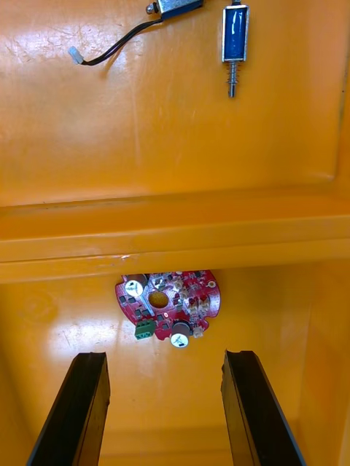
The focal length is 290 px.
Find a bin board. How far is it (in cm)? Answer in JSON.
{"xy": [168, 306], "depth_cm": 25.4}
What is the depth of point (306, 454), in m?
0.299
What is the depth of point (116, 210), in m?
0.210
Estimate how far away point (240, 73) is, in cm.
20.0
